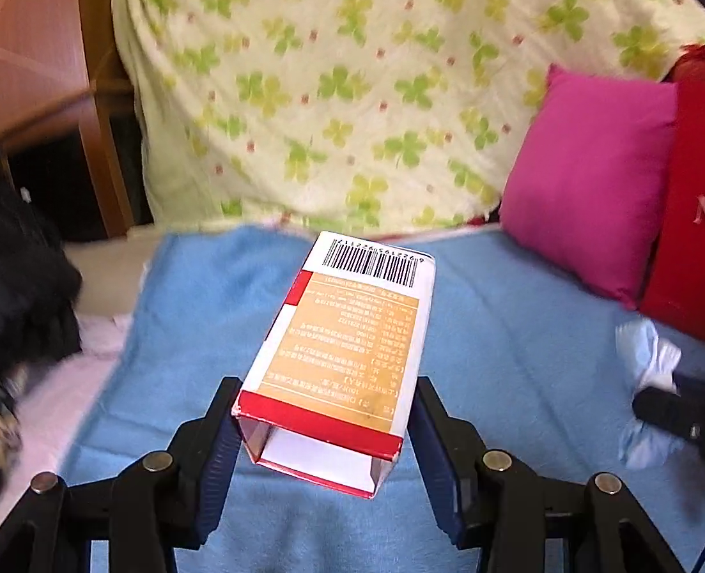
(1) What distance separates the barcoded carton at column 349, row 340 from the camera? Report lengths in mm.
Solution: 112 millimetres.
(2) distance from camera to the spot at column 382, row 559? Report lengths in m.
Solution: About 0.236 metres from the camera.
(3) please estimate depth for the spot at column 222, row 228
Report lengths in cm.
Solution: Around 70.4 centimetres.
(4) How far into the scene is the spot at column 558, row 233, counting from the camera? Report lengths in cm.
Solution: It's 56.1 centimetres away.
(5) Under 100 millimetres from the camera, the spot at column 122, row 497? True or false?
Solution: True
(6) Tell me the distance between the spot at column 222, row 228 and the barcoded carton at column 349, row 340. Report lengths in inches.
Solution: 25.7 inches or so.
